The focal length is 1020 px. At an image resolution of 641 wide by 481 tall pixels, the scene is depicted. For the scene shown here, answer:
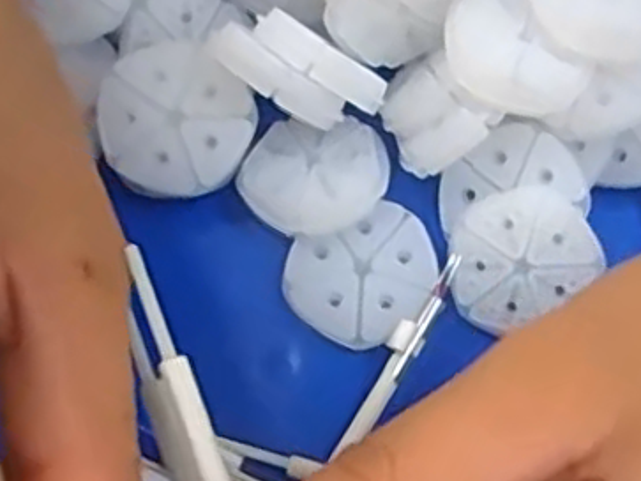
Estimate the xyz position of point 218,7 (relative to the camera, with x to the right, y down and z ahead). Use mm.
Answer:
(-28, -64, 282)

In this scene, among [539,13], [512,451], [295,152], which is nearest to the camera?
[512,451]

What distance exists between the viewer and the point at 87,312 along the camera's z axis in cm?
17.7

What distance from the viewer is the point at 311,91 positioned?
25.4 centimetres

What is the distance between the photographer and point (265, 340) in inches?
10.32

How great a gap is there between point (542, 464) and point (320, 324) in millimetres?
110

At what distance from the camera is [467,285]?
0.839 feet

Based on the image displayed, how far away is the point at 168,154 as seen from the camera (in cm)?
26.6

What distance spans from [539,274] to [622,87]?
52mm

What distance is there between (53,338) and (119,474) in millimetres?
24

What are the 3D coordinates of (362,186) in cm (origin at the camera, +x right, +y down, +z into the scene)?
(1.1, -1.4, 26.2)

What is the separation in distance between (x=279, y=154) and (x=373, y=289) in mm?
44

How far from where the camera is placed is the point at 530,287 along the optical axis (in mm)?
250

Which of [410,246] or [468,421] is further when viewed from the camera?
[410,246]

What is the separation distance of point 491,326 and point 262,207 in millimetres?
66

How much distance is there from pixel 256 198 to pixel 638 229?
10.3 centimetres

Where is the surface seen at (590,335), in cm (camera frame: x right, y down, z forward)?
(4.4, 1.6, 16.5)

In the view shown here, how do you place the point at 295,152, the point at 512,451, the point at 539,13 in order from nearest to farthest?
the point at 512,451 → the point at 539,13 → the point at 295,152

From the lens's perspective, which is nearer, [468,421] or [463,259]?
[468,421]

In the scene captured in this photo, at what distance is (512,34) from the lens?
0.25 metres

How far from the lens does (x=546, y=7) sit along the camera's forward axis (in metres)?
0.25

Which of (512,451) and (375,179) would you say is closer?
(512,451)

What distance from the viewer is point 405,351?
24.8 centimetres
